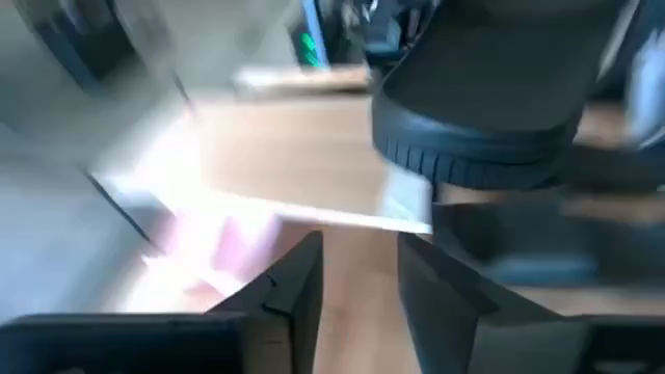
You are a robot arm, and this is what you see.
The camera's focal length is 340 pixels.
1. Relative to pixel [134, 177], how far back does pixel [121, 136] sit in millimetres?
2327
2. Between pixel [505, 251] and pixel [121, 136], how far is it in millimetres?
3146
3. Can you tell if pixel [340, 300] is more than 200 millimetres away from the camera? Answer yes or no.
Yes.
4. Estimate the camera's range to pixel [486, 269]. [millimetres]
378
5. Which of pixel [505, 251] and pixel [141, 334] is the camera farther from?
pixel [505, 251]
